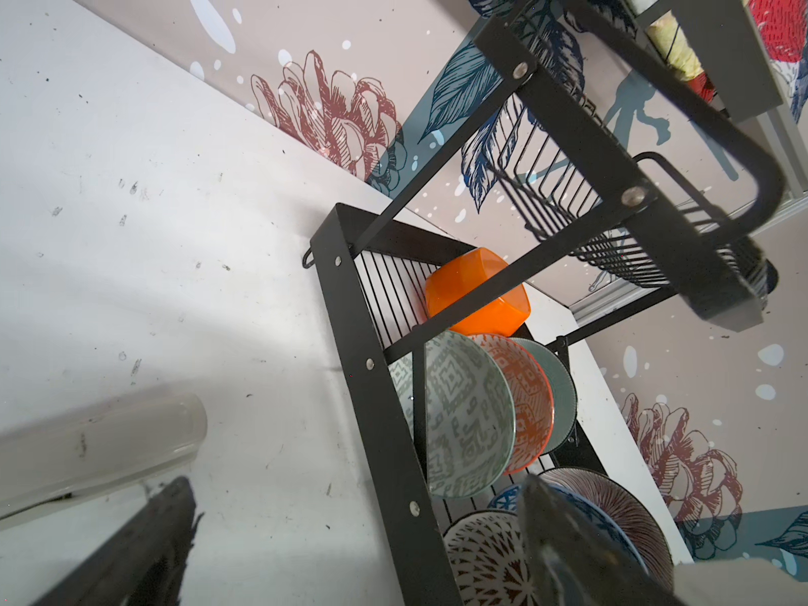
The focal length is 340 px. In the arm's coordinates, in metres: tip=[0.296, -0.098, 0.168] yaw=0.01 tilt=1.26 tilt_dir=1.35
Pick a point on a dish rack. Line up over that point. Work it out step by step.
Dish rack: at (594, 209)
Going straight down, the gripper lands at: (191, 558)
Error right in the image ≈ 0.097 m
Error up in the image ≈ 0.116 m
Image right, in the arm's axes = (cos(yaw), sin(yaw)) = (cos(0.01), sin(0.01)) = (1.000, 0.010)
Image up, in the arm's axes = (-sin(yaw), cos(yaw)) = (-0.010, 1.000)
Move = error right × image right + error up × image up = 0.097 × (1.000, 0.010) + 0.116 × (-0.010, 1.000) = (0.096, 0.117) m
Goal = tip + move = (0.296, -0.098) + (0.096, 0.117) = (0.392, 0.019) m
Length of the move = √(0.096² + 0.117²) = 0.151 m
Already lined up (within 0.02 m)? 0.151 ≥ 0.02, so no
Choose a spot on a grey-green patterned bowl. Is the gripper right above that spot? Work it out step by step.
Grey-green patterned bowl: at (469, 394)
Going straight down, the gripper lands at: (191, 558)
Error right in the image ≈ 0.166 m
Error up in the image ≈ 0.101 m
Image right, in the arm's axes = (cos(yaw), sin(yaw)) = (cos(0.01), sin(0.01)) = (1.000, 0.010)
Image up, in the arm's axes = (-sin(yaw), cos(yaw)) = (-0.010, 1.000)
Move = error right × image right + error up × image up = 0.166 × (1.000, 0.010) + 0.101 × (-0.010, 1.000) = (0.165, 0.103) m
Goal = tip + move = (0.296, -0.098) + (0.165, 0.103) = (0.461, 0.005) m
Length of the move = √(0.165² + 0.103²) = 0.195 m
Lined up (within 0.02 m)? 0.195 ≥ 0.02, so no
